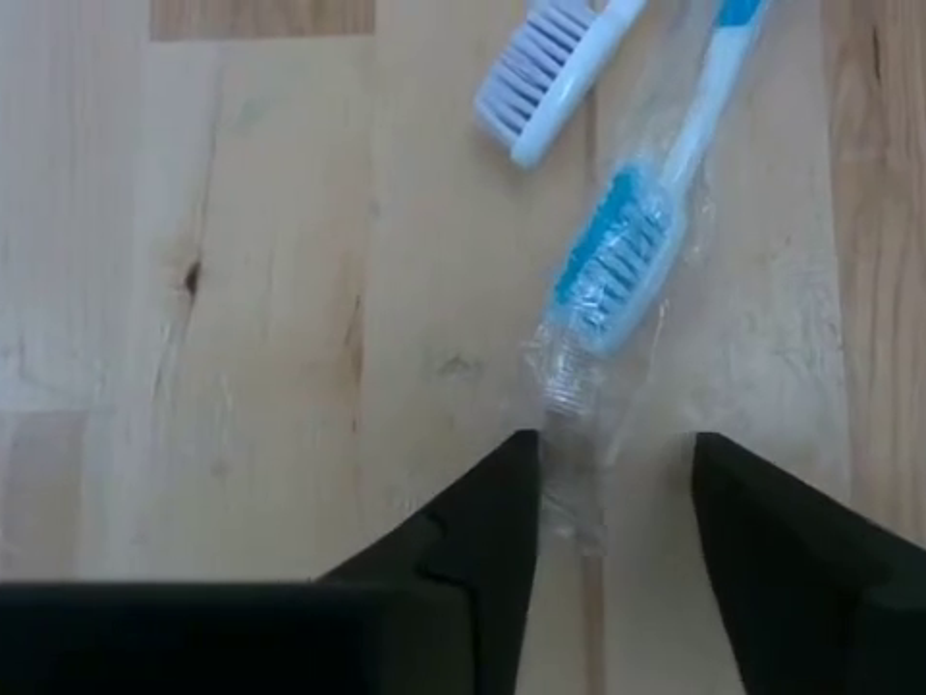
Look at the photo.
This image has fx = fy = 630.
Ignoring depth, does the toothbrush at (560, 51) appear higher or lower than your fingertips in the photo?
higher
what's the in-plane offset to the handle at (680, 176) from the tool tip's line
1.2 centimetres right, 4.5 centimetres up
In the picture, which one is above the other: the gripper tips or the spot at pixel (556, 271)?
the spot at pixel (556, 271)
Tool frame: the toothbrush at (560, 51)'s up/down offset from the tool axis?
6.6 centimetres up
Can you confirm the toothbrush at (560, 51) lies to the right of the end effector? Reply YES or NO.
NO
